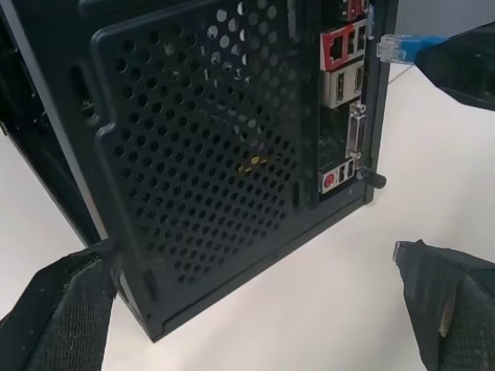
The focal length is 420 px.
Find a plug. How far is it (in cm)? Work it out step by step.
Pixel: (401, 42)
Opposite edges: (411, 64), (412, 36)
Size in the image = sqrt((412 - 411)**2 + (64 - 36)**2) = 28 px
Actual size ~ 1.3 cm
Distance from the camera = focal length * actual size / size in the image = 420 * 1.3 / 28 = 19.5 cm
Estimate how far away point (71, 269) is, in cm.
8.1
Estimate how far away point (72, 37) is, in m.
0.140
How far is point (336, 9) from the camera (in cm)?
20.2
